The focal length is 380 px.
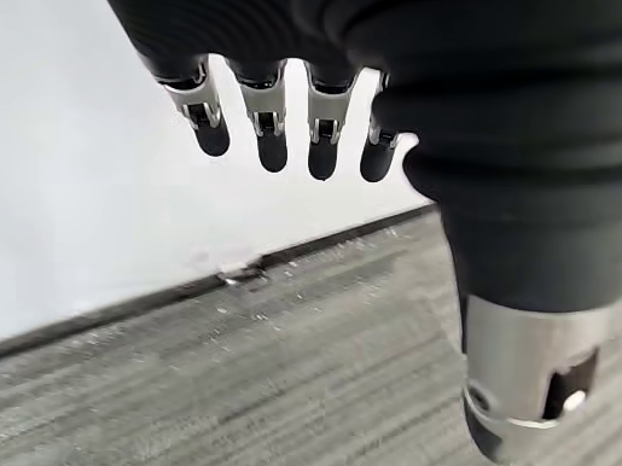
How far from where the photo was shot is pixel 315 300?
1.837 feet

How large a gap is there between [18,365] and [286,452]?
1.131 ft

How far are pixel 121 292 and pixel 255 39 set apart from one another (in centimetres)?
39.8

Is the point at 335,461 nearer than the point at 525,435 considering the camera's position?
No

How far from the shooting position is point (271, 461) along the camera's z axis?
461mm

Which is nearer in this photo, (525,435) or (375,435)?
(525,435)

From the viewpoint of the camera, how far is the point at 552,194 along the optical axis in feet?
0.167

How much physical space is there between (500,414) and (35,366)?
52.9 centimetres

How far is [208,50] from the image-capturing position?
0.260ft

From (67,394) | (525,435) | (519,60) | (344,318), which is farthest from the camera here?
(344,318)

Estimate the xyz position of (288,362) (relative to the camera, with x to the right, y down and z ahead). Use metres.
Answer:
(-0.032, 0.182, 0.514)

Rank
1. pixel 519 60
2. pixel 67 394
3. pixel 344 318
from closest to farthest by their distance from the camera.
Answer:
pixel 519 60 → pixel 67 394 → pixel 344 318

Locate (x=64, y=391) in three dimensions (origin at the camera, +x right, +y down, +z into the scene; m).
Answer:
(-0.296, 0.191, 0.430)

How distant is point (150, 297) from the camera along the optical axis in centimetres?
49.2

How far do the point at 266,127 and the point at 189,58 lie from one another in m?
0.068

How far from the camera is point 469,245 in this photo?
6.2cm

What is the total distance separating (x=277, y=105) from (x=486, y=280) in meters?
0.107

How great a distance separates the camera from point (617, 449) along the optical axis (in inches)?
23.73

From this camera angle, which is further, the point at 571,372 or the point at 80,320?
the point at 80,320

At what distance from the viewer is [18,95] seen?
21.7 centimetres

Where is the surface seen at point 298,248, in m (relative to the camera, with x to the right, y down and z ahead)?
(-0.019, 0.023, 0.566)

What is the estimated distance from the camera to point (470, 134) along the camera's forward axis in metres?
0.053

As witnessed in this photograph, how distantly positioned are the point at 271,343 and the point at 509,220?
19.54 inches
